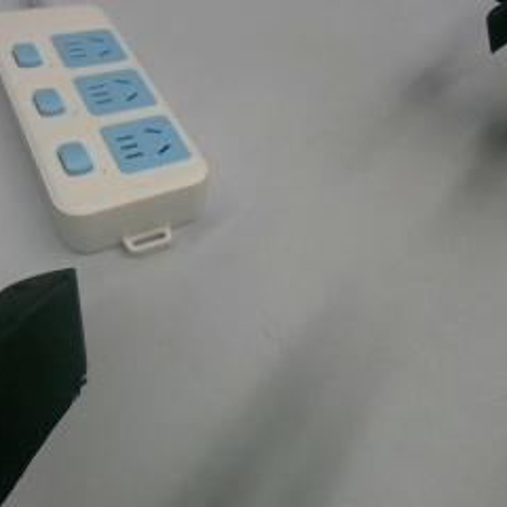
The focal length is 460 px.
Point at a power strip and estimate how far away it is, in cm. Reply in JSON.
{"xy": [123, 167], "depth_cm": 20.4}
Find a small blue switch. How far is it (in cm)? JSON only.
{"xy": [72, 153], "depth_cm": 20.2}
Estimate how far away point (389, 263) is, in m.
0.238
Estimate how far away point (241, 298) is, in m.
0.210
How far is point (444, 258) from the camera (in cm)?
24.7
